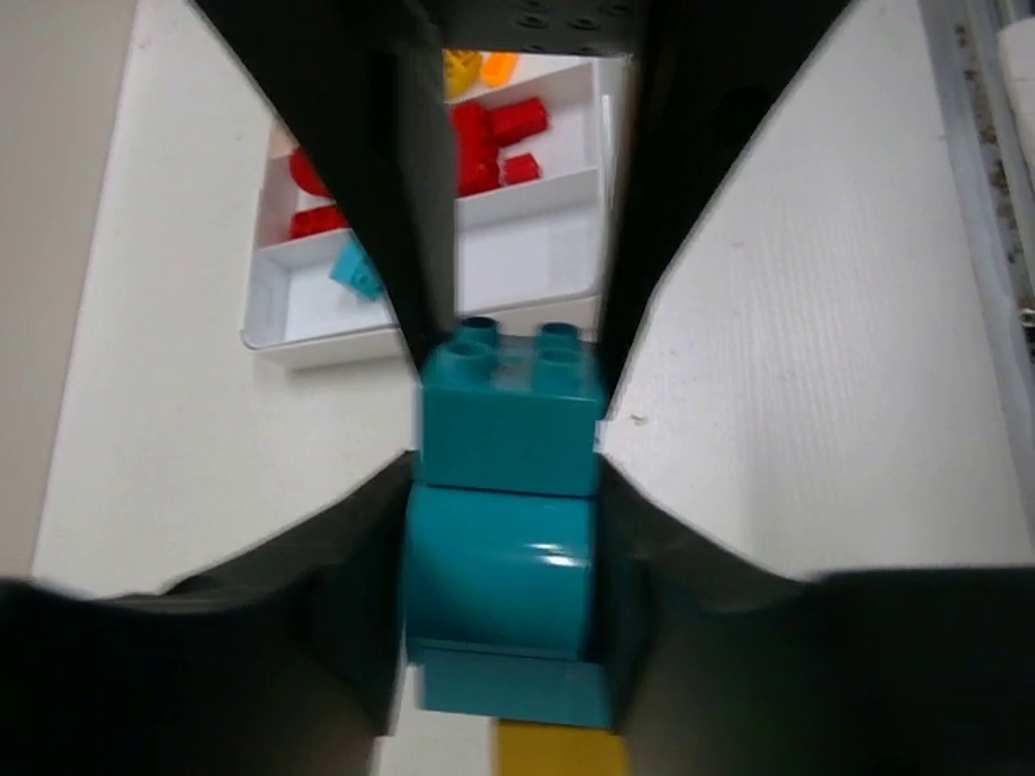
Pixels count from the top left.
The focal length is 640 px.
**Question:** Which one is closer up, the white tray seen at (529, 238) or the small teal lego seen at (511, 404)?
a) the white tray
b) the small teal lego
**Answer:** b

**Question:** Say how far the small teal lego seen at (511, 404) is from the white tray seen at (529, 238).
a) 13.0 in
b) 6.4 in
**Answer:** a

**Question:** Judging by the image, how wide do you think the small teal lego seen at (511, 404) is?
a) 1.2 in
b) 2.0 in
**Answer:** a

